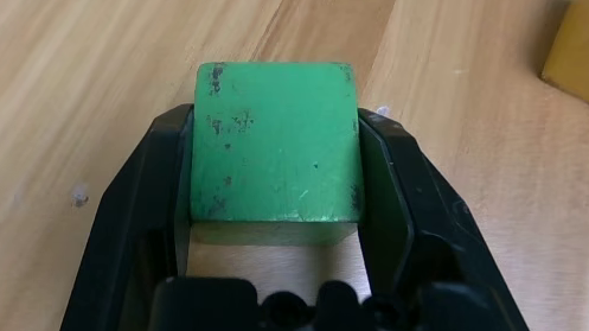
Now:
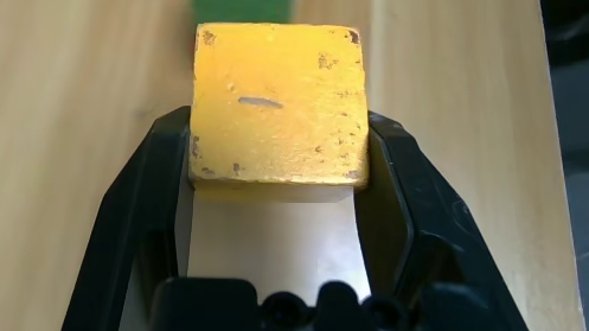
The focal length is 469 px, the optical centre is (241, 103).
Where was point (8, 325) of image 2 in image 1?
[180, 51]
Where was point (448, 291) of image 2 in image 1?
on the gripper
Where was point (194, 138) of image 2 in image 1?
moved
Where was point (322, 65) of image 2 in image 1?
moved
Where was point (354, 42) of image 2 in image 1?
moved
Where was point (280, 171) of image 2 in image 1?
moved
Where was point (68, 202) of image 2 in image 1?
out of view
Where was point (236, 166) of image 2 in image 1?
moved
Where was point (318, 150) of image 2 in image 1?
moved
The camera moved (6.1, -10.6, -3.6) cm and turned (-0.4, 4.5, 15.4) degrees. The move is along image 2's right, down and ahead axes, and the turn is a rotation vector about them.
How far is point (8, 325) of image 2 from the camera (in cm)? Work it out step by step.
In image 1: (180, 51)
Lens distortion: small
With the camera's turn undone = (180, 51) rotated by (0.4, -4.5, -15.4) degrees = (130, 70)
Shift in y = 70 − 325 = -255 px
Pixels from centre = 70 − 103 = -33 px
Depth = (focal length × move down − pixels from centre × move ahead) / shift = (469 × (-10.6) − (-33) × (-3.6)) / (-255) = (-4971.4 − 118.8) / (-255) = -5090.2 / (-255) = 20.0 cm
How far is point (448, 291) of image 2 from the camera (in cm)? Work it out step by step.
In image 1: it moves with the camera, so can't triangulate
Estimated depth ≈ 6.4 cm
